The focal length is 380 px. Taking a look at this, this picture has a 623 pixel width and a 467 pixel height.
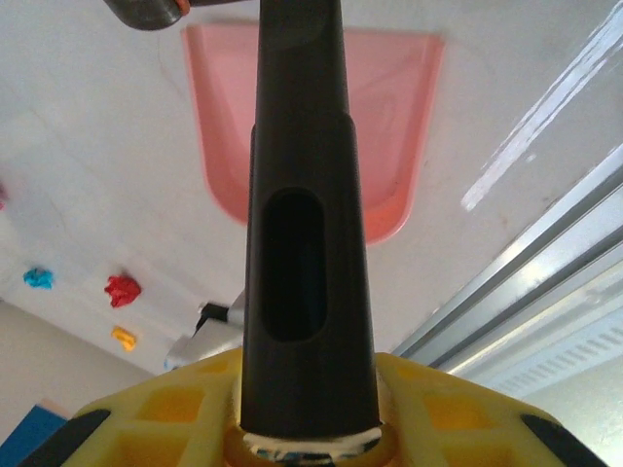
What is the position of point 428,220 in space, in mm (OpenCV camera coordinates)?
(83, -9, 267)

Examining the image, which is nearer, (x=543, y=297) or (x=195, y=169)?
(x=543, y=297)

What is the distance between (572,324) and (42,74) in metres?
0.455

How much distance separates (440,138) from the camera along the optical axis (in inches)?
8.77

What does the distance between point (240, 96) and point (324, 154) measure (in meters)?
0.185

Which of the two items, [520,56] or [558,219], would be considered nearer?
[520,56]

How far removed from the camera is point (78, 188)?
0.396 metres

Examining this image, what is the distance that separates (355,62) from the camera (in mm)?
209

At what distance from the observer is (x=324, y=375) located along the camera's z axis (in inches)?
2.61

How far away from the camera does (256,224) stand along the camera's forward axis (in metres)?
0.081

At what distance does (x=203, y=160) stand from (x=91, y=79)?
4.08 inches

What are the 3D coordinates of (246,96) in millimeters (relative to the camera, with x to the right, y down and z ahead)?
(-41, -89, 249)

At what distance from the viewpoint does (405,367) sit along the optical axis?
0.083 m

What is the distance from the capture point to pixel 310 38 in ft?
0.328

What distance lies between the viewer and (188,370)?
8.1 centimetres

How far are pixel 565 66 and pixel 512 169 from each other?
0.060m

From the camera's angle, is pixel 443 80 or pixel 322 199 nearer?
pixel 322 199

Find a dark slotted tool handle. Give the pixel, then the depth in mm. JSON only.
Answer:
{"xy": [304, 244], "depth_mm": 79}
